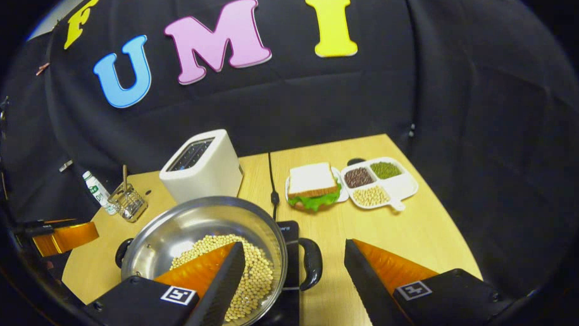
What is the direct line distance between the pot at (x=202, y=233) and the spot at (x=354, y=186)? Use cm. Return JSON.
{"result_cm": 33.2}
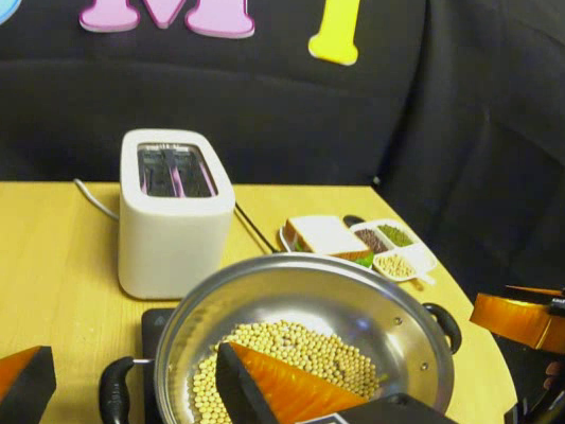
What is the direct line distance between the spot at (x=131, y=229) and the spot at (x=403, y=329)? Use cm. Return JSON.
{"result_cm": 32.8}
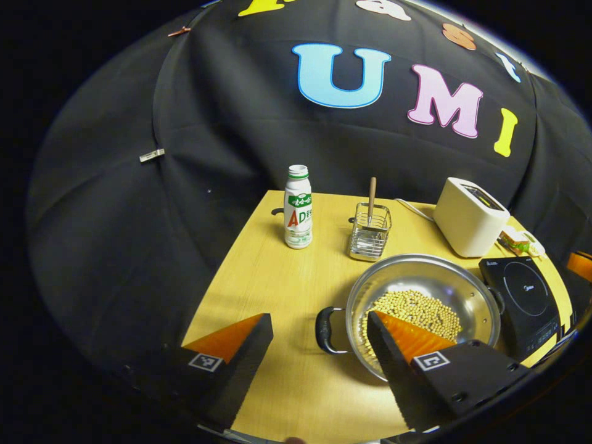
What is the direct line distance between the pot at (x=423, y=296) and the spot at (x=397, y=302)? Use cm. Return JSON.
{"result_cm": 6.0}
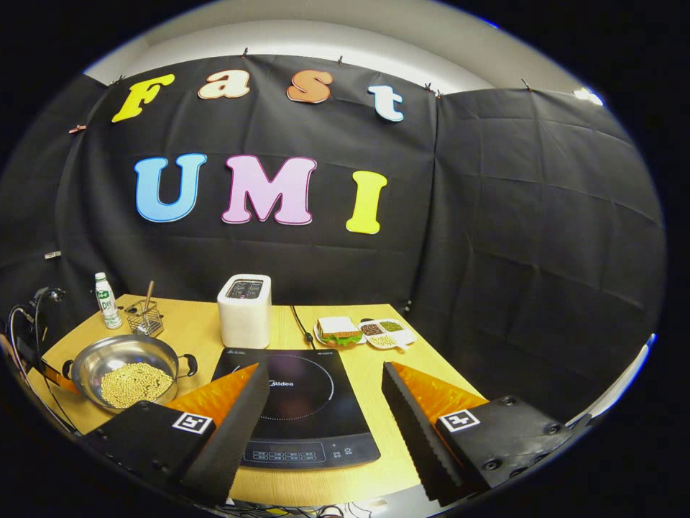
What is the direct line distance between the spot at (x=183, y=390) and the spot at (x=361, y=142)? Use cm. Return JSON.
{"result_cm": 117.3}
